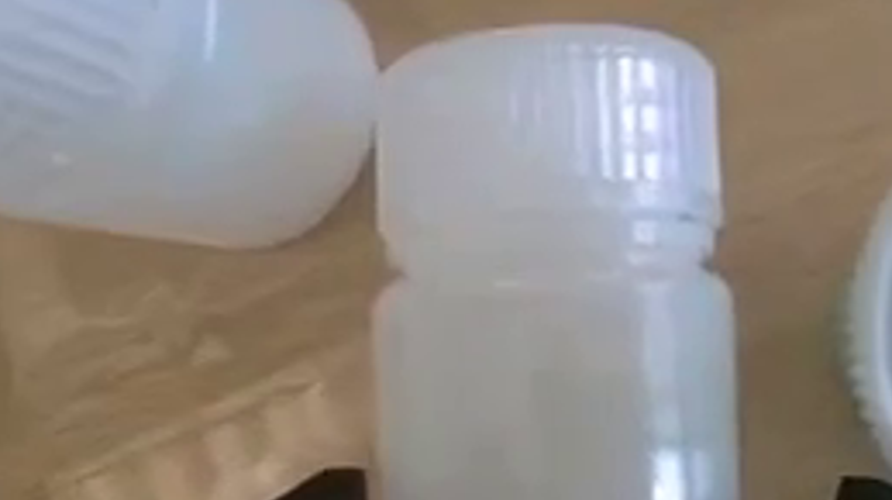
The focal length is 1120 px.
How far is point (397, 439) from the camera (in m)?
0.095
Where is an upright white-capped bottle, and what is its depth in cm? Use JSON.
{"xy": [549, 398], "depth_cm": 8.7}
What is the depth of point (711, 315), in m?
0.092
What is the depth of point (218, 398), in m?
0.130
